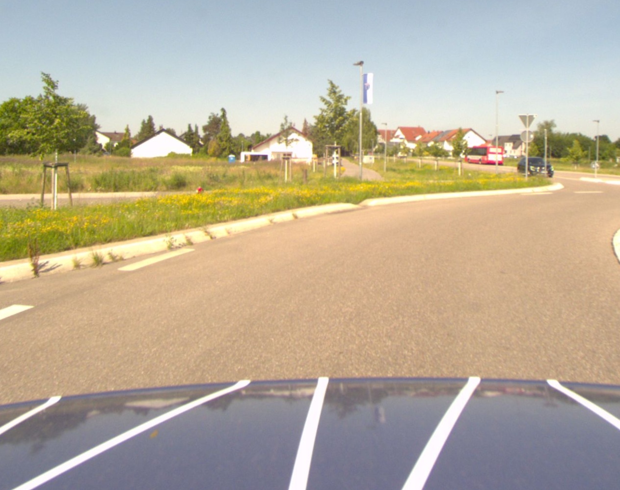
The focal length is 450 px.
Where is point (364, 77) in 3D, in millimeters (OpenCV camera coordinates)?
(2793, -8369, 21216)

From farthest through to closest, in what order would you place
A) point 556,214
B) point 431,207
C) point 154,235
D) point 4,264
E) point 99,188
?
point 99,188
point 431,207
point 556,214
point 154,235
point 4,264

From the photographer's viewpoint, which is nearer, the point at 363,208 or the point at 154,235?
the point at 154,235

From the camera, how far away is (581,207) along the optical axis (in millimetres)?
13758

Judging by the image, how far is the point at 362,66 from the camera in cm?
2116

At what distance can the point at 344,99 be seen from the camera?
18.7 m

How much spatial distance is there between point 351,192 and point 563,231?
6558mm

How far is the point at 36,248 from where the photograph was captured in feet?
22.4

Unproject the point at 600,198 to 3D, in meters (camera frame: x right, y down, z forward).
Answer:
(11.06, -1.75, 16.58)

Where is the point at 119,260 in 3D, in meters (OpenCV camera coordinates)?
(-2.88, 0.19, 7.07)

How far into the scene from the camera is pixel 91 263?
6.64m

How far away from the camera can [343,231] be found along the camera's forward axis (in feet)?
32.6

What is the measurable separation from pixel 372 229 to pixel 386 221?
52.2 inches

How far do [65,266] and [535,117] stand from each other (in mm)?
21191

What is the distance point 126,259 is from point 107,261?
0.29 m

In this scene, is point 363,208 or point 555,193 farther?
point 555,193

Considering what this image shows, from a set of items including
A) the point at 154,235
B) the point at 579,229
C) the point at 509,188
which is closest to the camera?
the point at 154,235

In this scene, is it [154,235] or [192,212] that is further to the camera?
[192,212]

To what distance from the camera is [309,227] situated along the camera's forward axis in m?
10.6

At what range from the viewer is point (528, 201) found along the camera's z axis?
51.5 ft

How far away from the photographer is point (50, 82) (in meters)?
12.9

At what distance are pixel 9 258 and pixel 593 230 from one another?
35.8 ft

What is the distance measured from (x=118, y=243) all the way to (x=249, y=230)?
2.74m
